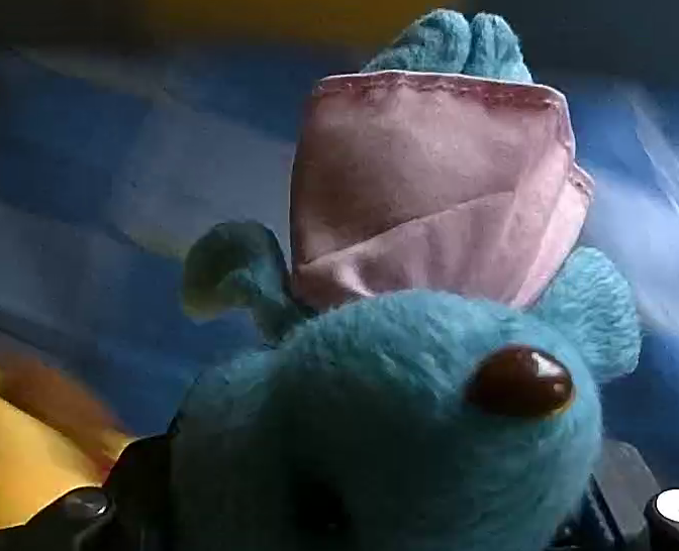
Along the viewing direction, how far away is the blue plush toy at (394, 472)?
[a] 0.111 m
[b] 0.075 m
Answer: [b] 0.075 m
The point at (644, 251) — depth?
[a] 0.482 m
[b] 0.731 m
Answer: [a] 0.482 m
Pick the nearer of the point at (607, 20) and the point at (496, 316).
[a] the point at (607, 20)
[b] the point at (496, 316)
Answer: [b] the point at (496, 316)
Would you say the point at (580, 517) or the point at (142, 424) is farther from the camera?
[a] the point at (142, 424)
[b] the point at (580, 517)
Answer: [a] the point at (142, 424)
